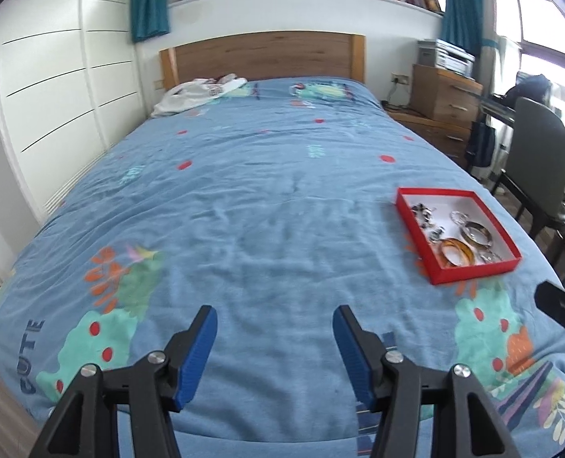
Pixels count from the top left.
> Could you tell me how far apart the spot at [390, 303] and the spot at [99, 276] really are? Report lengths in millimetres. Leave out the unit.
456
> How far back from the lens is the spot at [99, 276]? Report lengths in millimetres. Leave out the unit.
329
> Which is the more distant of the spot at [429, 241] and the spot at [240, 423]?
spot at [429, 241]
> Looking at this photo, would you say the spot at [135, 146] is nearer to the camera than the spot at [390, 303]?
Nope
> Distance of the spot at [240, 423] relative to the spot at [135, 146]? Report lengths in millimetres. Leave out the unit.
1014
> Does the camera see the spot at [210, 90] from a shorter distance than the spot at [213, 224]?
Nope
